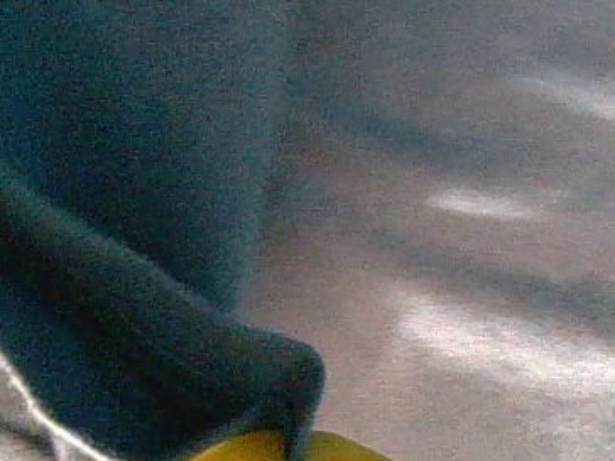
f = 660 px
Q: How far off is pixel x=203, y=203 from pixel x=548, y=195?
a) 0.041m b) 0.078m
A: b
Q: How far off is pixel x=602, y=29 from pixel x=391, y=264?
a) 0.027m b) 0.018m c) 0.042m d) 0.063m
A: d
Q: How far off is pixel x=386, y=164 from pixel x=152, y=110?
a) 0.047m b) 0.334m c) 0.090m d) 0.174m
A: a
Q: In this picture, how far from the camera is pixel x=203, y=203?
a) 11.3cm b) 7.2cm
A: a
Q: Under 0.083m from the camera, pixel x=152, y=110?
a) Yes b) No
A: b
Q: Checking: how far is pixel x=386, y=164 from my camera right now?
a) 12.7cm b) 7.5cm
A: a
